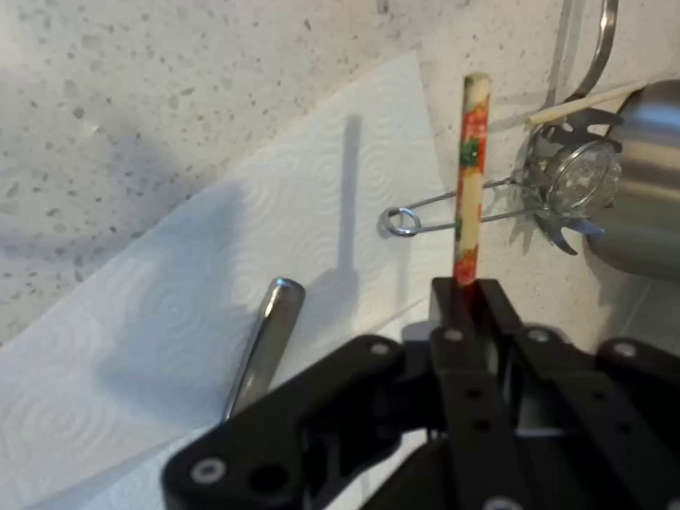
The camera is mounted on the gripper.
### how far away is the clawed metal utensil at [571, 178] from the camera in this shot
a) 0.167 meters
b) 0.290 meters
b

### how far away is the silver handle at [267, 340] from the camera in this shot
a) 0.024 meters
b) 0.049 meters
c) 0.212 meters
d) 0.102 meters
c

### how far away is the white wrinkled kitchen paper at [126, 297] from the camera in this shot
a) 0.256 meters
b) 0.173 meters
b

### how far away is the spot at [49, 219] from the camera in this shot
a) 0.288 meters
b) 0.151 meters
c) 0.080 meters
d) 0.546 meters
b

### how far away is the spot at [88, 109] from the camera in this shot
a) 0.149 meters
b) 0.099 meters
a

